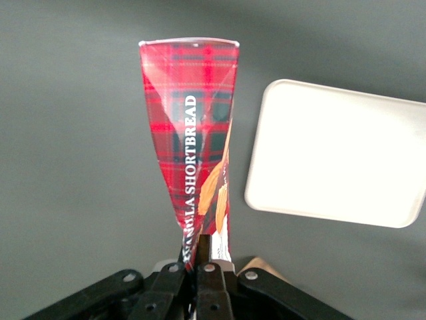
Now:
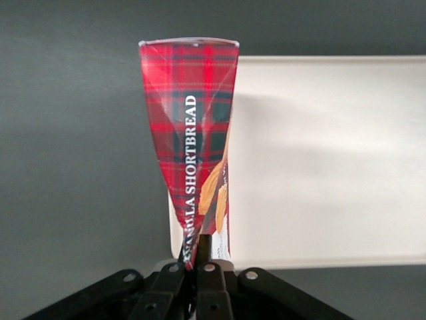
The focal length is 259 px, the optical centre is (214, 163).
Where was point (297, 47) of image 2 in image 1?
[351, 83]
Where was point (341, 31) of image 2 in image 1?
[379, 78]
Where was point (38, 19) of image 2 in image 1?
hidden
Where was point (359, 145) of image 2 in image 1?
[376, 148]
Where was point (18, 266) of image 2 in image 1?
[150, 190]
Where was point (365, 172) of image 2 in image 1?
[376, 166]
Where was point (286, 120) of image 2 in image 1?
[336, 126]
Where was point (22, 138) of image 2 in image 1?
hidden
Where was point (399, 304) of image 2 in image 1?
[380, 254]
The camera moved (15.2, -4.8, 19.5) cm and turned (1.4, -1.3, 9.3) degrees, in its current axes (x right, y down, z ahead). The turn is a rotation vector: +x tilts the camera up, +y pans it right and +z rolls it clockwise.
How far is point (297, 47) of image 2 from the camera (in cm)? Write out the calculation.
Same point in image 1: (351, 83)
Lens distortion: small
Corrected for the turn = (351, 83) rotated by (-1.4, 1.3, -9.3) degrees = (343, 67)
Parallax in x = 343 - 297 = 46 px
Pixels from centre = 343 - 214 = 129 px
Depth = (focal length * move right - pixels from centre * move ahead) / parallax = (259 * 15.2 - 129 * 19.5) / 46 = (3936.8 - 2515.5) / 46 = 1421.3 / 46 = 30.9 cm
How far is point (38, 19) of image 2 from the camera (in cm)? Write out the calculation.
Same point in image 1: hidden, so can't triangulate
Depth ~ 28.5 cm
